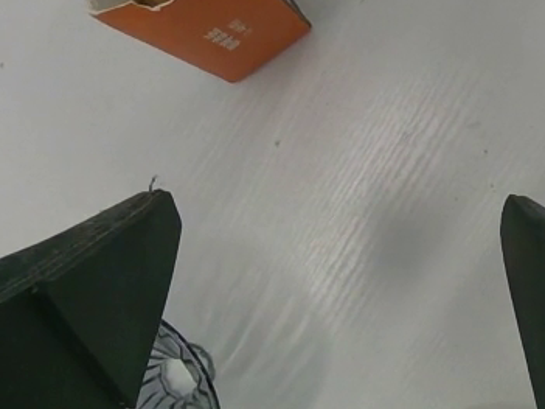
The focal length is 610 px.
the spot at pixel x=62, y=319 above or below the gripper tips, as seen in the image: Below.
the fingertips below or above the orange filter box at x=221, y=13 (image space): Below.
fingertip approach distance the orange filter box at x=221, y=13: 10.7 centimeters.
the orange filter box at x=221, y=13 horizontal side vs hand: Left.
